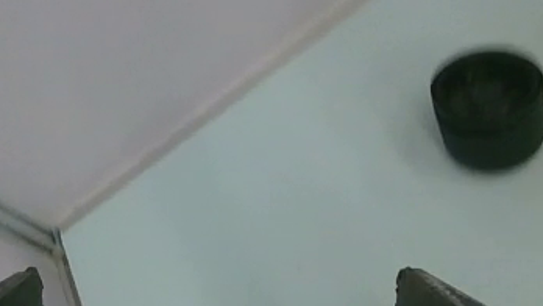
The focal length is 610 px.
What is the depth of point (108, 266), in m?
0.748
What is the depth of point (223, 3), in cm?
68.6
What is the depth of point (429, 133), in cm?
61.2
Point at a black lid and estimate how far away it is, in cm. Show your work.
Pixel: (487, 92)
Edges: (485, 50), (492, 169)
Size in the image = √((492 − 485)² + (169 − 50)²) = 119 px
Actual size ≈ 10.5 cm
Depth = focal length × actual size ÷ size in the image = 610 × 10.5 ÷ 119 = 53.8 cm
